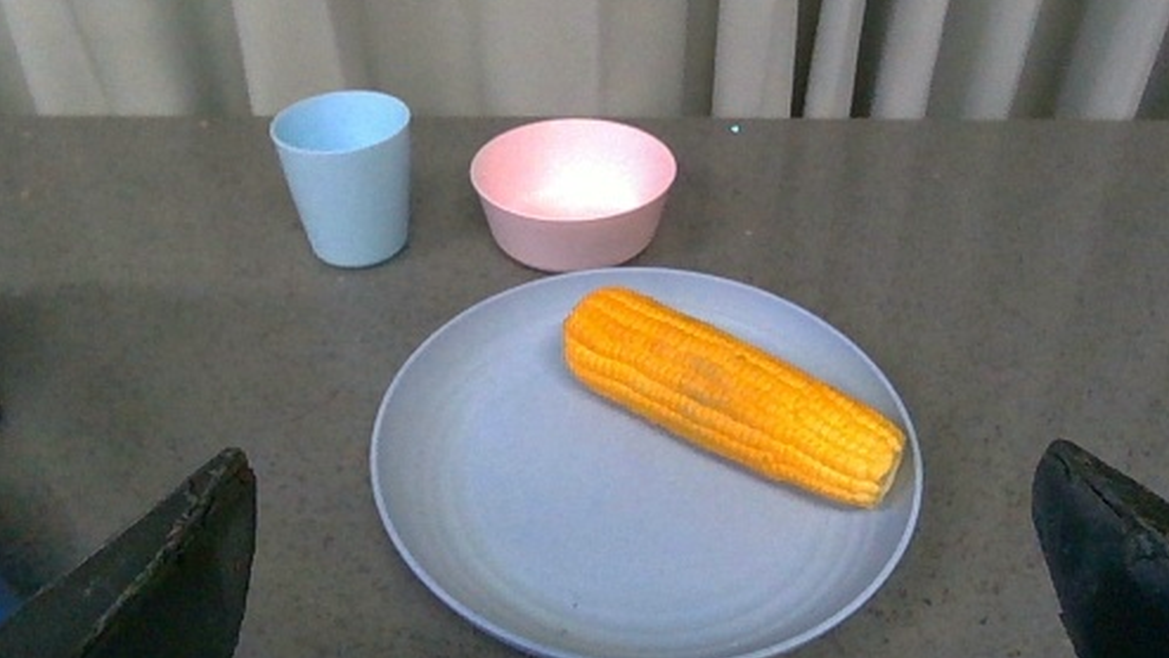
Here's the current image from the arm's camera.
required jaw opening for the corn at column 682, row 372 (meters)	0.047
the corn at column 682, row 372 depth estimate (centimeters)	39.9
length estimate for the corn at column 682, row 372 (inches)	6.1
